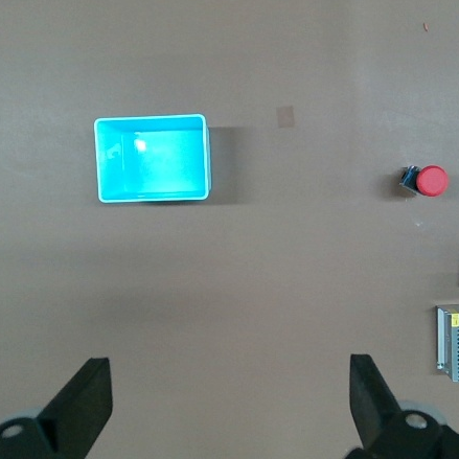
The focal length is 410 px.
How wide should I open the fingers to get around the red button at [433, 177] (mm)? 40 mm.
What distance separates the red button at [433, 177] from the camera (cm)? 50.1 cm.
